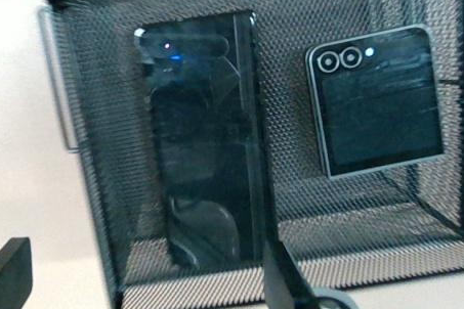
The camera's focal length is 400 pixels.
the phone located at 372,81 depth from viewpoint:
0.23 m.
estimated width of the phone located at 372,81:
0.07 m.
